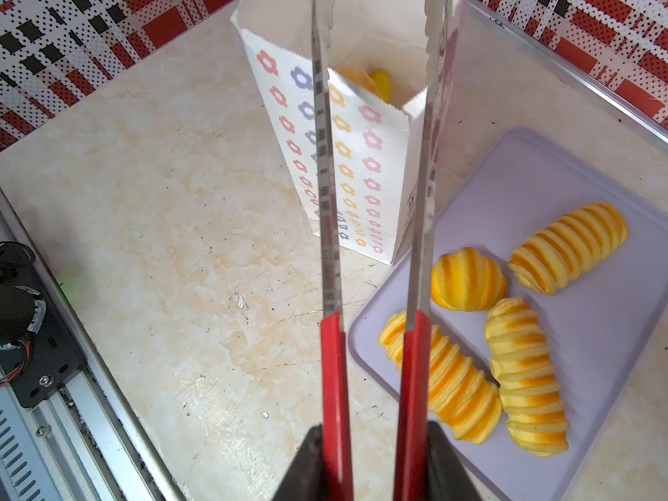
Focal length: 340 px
Between point <229, 235> and point <40, 46>, the more distant from the lens is point <40, 46>.
Of the white paper bag at <370, 172> and the lilac tray at <617, 330>, the one in front from the camera's view is the white paper bag.
The nearer to the camera, of point <208, 133> and point <12, 459>, is point <12, 459>.
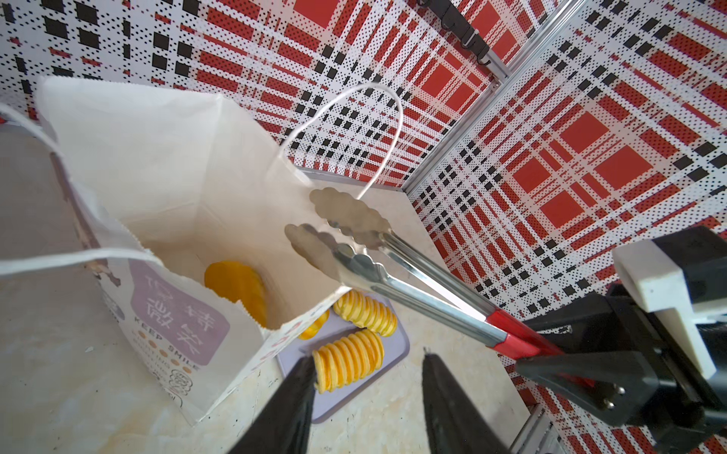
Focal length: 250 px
Between point <216, 219> and point <343, 274>, the more distant from the lens is point <216, 219>.
Of the white paper bag at <157, 177> and point <504, 185>, the one in front from the camera's view is the white paper bag at <157, 177>.
The nearer to the camera, of point <427, 195> and point <571, 84>, is point <571, 84>.
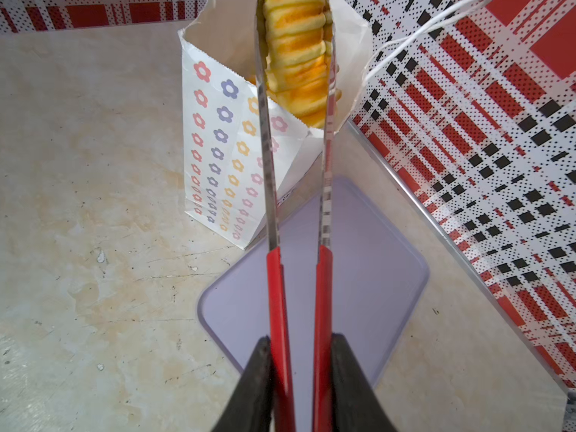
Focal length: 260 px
Between the white paper bag at <221, 159> and the flat lilac tray at <365, 265>, the more distant from the lens is the flat lilac tray.
Of point <251, 342> and point <96, 18>, the one in front from the camera's view is point <251, 342>.
The nearer to the camera, of point <290, 22> and point <449, 353>, is point <290, 22>.
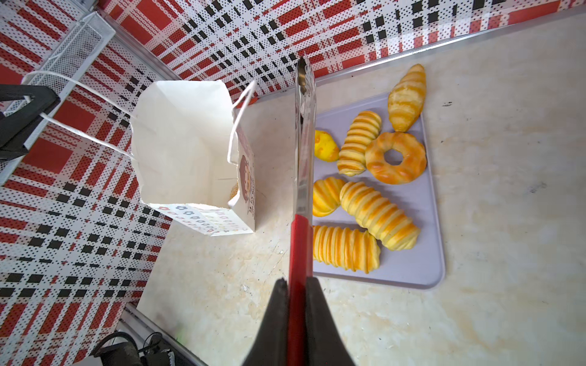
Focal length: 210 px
Between the rounded striped bun at <328, 194> and point <372, 250>, the more distant from the lens is the rounded striped bun at <328, 194>.
Of the croissant at <407, 96> and point <287, 87>, the one in front from the camera's view is the croissant at <407, 96>.
The nearer to the camera, of point <481, 352> and point <450, 69>, is point <481, 352>.
